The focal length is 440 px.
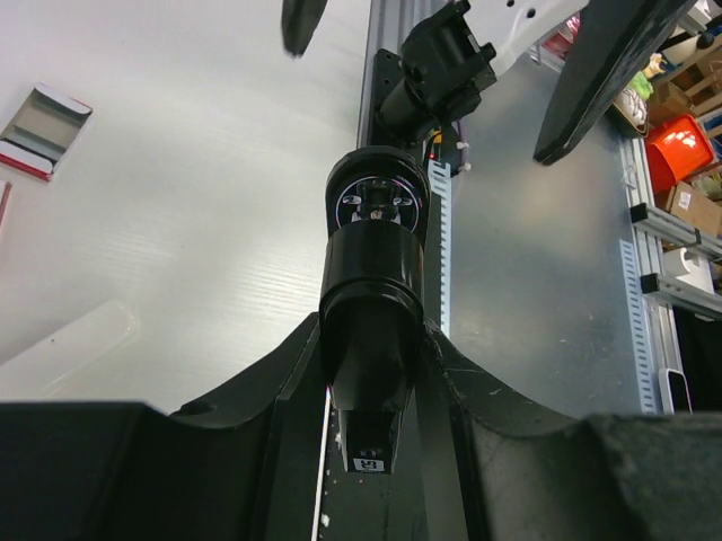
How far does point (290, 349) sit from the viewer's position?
0.110 metres

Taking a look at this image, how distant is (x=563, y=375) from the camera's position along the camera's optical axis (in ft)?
1.793

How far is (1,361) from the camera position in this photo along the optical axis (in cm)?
28.5

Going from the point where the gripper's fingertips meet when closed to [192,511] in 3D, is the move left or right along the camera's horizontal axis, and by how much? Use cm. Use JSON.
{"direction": "left", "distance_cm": 2.1}

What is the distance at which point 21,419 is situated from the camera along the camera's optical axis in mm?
34

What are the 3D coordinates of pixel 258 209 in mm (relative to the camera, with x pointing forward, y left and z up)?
(405, 99, 57)

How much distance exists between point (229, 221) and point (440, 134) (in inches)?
11.47

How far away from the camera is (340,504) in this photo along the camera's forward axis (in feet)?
1.208

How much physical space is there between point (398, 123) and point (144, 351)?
12.87 inches

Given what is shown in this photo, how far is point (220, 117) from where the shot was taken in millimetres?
409

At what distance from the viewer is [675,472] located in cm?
3.1

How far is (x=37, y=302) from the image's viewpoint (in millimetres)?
302

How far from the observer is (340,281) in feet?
0.378

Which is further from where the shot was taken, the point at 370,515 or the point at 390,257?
the point at 370,515

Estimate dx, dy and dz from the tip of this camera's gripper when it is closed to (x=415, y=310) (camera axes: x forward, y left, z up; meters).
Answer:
(-0.032, -0.012, 0.009)

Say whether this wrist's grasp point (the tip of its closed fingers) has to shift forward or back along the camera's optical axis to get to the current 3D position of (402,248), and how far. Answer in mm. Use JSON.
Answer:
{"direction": "back", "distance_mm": 28}

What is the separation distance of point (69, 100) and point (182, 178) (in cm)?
9.9

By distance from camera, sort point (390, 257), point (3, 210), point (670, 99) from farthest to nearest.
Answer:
point (670, 99), point (3, 210), point (390, 257)

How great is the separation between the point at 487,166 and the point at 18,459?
23.78 inches

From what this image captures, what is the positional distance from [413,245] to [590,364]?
0.549 m

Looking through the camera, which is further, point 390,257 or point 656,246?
point 656,246

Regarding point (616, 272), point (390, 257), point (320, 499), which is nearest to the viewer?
point (390, 257)

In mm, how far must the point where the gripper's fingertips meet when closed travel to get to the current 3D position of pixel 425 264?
339

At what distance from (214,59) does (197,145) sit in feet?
0.324

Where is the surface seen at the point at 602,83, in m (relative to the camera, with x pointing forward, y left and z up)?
(0.096, -0.052, 0.041)

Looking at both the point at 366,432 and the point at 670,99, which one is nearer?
the point at 366,432

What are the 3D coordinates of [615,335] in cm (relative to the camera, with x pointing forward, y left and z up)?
(62.5, -35.5, -9.2)
